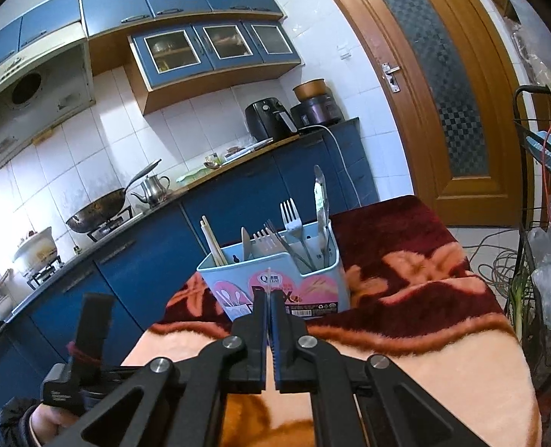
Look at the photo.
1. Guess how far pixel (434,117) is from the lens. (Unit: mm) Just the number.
959
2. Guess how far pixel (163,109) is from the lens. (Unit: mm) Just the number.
1169
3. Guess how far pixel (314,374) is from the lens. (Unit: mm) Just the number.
66
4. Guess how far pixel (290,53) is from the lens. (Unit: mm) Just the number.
1335
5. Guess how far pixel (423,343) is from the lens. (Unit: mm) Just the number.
178
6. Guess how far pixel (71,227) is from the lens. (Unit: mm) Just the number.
701
